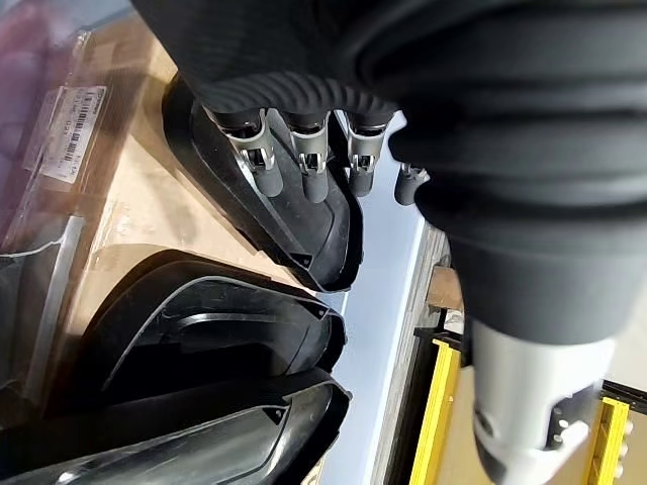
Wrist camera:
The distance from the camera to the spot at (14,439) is 13.4 cm.
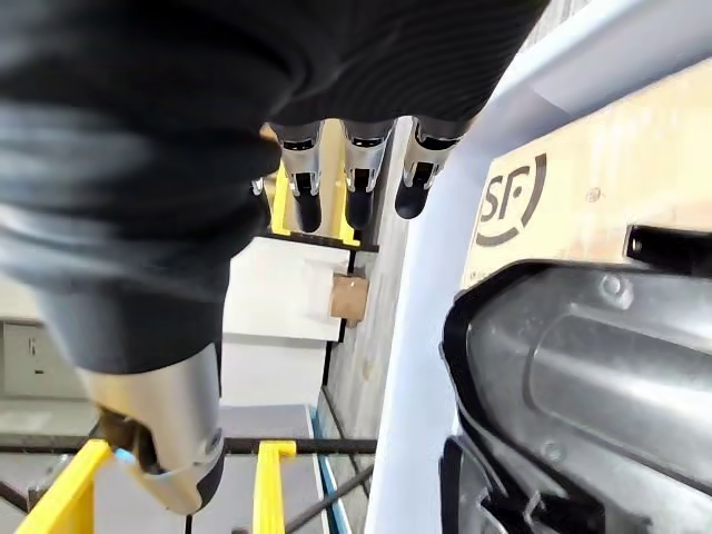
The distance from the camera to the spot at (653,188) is 15.9 cm.
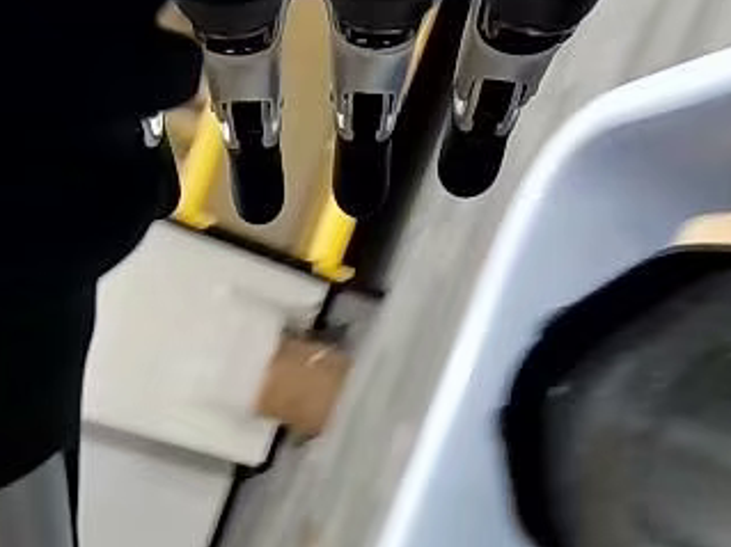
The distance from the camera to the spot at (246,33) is 13.1 cm.
